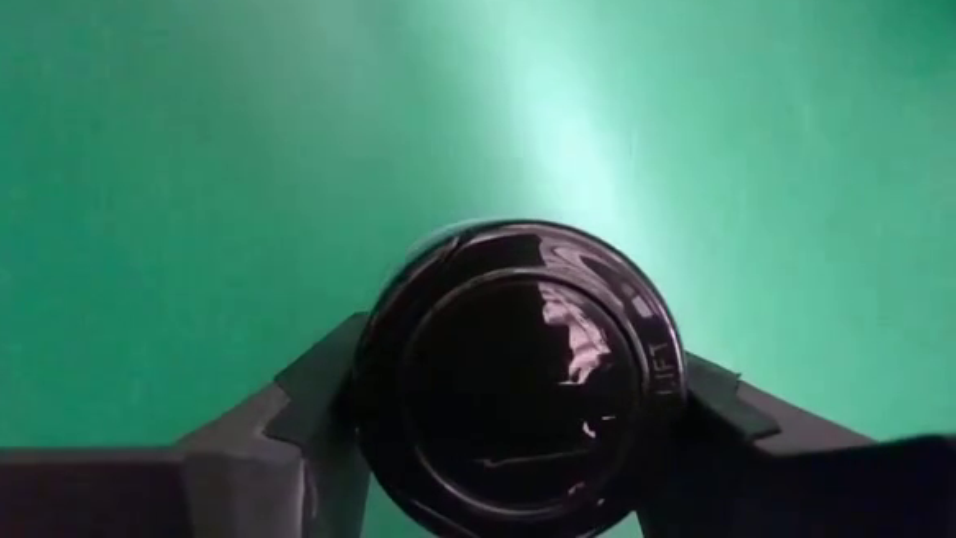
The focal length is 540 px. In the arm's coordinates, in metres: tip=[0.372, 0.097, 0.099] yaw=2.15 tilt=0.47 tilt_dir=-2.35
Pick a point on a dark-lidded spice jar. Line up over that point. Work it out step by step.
Dark-lidded spice jar: at (517, 378)
Spot straight below the gripper: (489, 337)
Gap right in the image ≈ 0.004 m
Gap up in the image ≈ -0.003 m
Image right, in the arm's axes = (cos(yaw), sin(yaw)) = (cos(2.15), sin(2.15)) = (-0.547, 0.837)
Image up, in the arm's axes = (-sin(yaw), cos(yaw)) = (-0.837, -0.547)
Move = gap right × image right + gap up × image up = 0.004 × (-0.547, 0.837) + (-0.003) × (-0.837, -0.547) = (0.000, 0.005) m
Target = tip + move = (0.372, 0.097) + (0.000, 0.005) = (0.372, 0.102) m
Length of the move = √(0.000² + 0.005²) = 0.005 m
Lined up before the move (within 0.02 m)? 0.005 < 0.02, so yes
